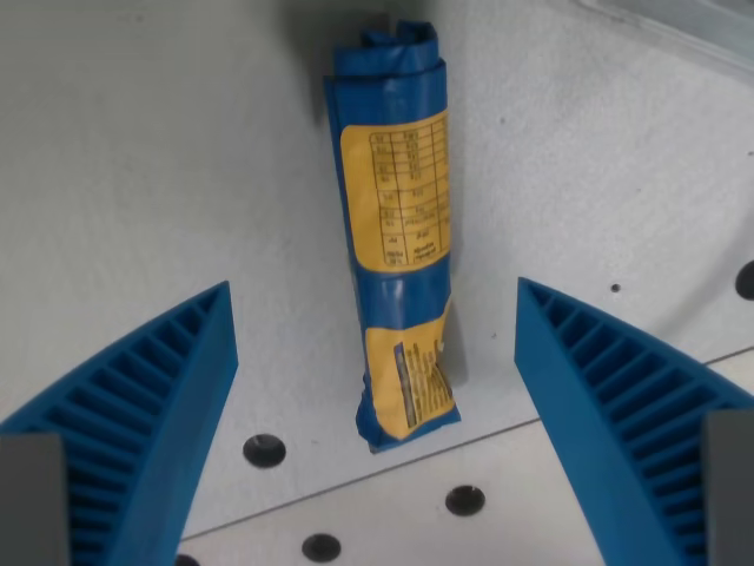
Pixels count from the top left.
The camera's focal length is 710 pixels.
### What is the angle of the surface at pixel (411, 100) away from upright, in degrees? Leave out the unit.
83

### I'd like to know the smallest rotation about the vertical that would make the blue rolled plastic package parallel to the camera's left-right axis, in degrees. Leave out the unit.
85

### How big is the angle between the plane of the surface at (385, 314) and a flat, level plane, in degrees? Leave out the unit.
23

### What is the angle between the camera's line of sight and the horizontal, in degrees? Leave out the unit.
64

